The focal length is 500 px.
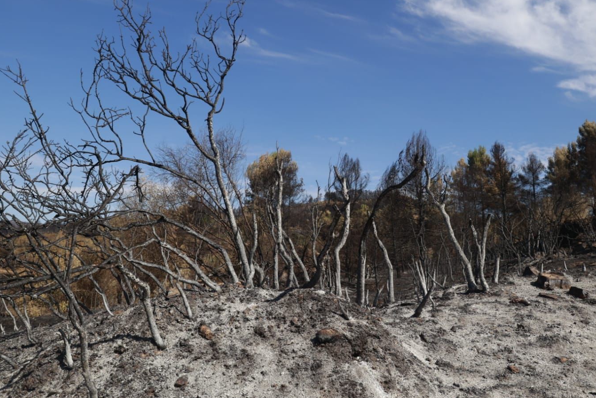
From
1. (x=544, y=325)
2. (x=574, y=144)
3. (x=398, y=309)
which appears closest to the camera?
(x=544, y=325)

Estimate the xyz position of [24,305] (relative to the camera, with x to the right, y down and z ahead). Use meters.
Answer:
(-3.73, 1.45, 6.97)

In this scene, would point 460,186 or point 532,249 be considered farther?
point 460,186

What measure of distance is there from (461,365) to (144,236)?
384 inches

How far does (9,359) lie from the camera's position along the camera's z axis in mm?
5878

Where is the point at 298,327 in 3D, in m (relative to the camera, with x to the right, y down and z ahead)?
(0.01, 1.49, 5.83)

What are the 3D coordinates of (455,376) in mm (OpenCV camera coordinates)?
(1883, 2110, 5880)

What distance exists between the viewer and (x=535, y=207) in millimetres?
20703

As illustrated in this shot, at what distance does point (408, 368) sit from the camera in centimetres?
559

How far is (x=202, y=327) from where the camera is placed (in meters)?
5.76

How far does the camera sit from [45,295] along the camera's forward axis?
35.6 ft

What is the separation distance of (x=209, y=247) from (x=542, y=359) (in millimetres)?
7777

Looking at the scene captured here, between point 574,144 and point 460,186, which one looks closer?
point 460,186

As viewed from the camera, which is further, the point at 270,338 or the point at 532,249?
the point at 532,249

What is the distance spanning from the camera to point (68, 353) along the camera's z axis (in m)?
5.54

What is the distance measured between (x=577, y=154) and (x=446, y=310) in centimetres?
2849

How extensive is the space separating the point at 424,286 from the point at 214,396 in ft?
17.1

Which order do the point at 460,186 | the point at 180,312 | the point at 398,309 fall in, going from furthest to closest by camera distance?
1. the point at 460,186
2. the point at 398,309
3. the point at 180,312

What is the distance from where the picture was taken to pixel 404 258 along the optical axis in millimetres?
21297

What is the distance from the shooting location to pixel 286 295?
6.44 metres

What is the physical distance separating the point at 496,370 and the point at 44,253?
519cm

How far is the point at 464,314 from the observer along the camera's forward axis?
311 inches

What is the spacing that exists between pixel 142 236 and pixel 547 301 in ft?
33.1
